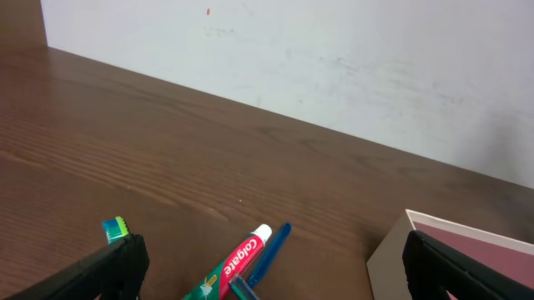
<question>How far in the gripper's pointing direction does the red-and-green toothpaste tube lie beyond the fingertips?
a: 17 centimetres
b: 9 centimetres
c: 2 centimetres
d: 5 centimetres</question>
<answer>b</answer>
<question>Tell me if the red-and-green toothpaste tube is further right than the fingers.
a: Yes
b: No</question>
<answer>b</answer>
